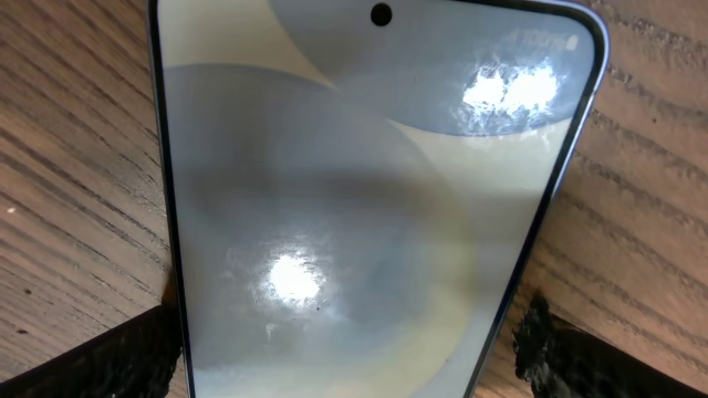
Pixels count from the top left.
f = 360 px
lens-to-phone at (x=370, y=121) distance (mm):
70
the phone side-to-side offset relative to the gripper (mm):
right: 4
Aim at the phone image vertical direction:
up
